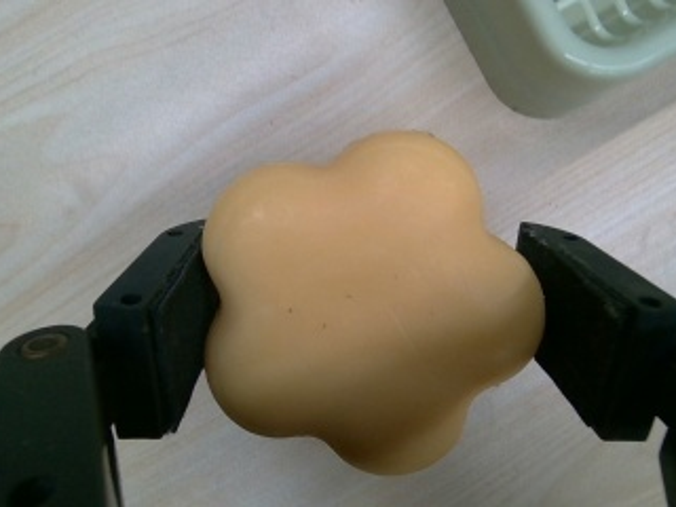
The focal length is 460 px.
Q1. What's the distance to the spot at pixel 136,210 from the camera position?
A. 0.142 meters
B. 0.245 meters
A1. A

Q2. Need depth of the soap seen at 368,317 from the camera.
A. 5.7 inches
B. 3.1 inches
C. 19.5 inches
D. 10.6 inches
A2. B

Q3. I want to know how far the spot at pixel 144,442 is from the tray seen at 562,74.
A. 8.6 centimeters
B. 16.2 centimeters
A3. B

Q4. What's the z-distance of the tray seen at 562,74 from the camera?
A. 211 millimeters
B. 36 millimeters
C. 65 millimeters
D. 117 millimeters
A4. D

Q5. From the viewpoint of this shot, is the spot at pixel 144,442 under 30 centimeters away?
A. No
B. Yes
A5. B

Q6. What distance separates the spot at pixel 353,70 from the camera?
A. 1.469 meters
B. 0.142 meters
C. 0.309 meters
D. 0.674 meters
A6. B

